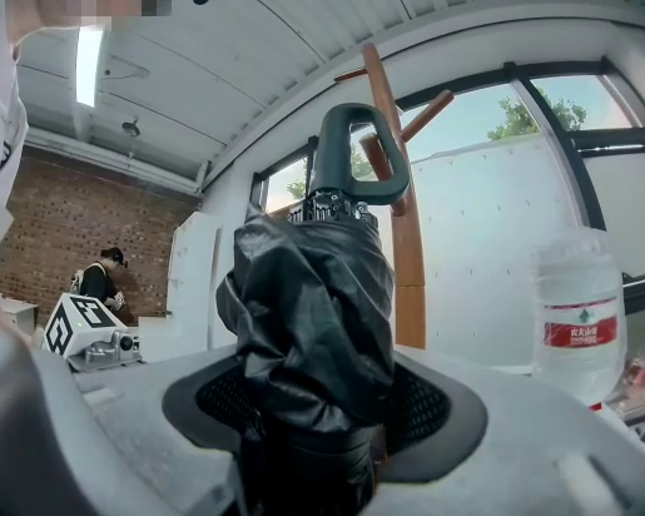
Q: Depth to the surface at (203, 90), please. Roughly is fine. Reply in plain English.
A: Measured from the camera, the surface at (203, 90) is 117 centimeters away.
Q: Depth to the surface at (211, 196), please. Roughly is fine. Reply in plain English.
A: Measured from the camera, the surface at (211, 196) is 222 centimeters away.
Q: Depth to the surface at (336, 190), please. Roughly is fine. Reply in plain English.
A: Measured from the camera, the surface at (336, 190) is 11 centimeters away.
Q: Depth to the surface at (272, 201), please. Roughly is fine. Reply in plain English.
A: Measured from the camera, the surface at (272, 201) is 193 centimeters away.
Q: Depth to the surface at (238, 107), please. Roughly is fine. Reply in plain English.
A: Measured from the camera, the surface at (238, 107) is 141 centimeters away.
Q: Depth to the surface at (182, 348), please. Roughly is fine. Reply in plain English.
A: Measured from the camera, the surface at (182, 348) is 143 centimeters away.
